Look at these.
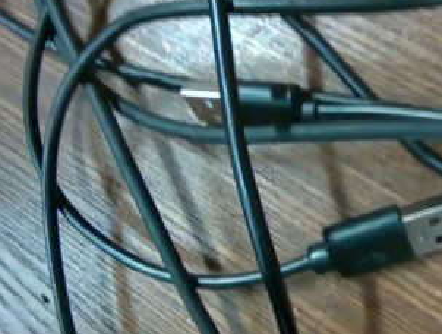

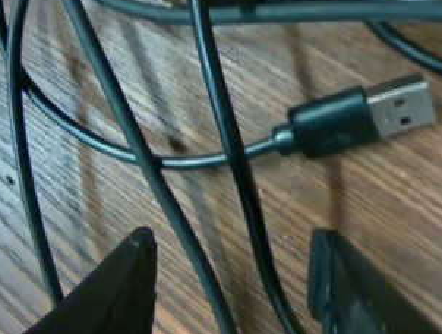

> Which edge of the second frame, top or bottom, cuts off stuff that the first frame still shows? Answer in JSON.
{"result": "top"}
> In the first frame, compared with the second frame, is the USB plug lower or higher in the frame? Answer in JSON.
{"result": "lower"}
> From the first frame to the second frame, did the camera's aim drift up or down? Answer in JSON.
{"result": "down"}
